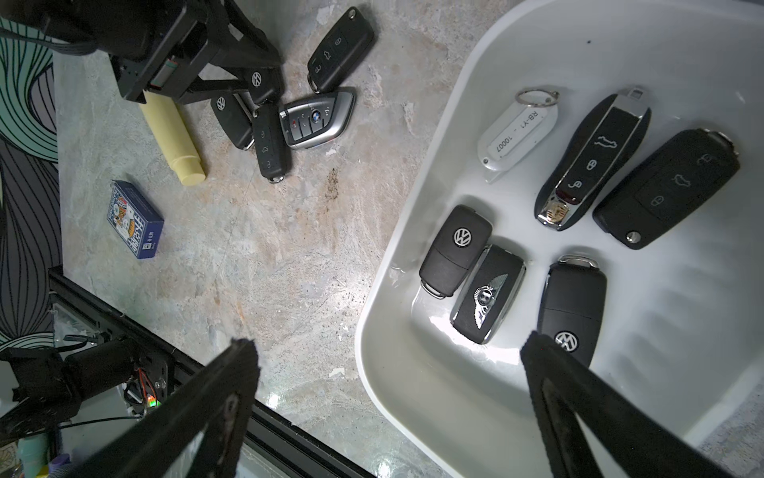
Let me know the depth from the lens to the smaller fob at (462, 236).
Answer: 199 millimeters
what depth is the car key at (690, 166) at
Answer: 147 millimeters
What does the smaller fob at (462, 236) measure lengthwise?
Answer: 68 millimeters
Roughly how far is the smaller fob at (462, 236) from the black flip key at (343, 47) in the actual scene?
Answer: 177 millimeters
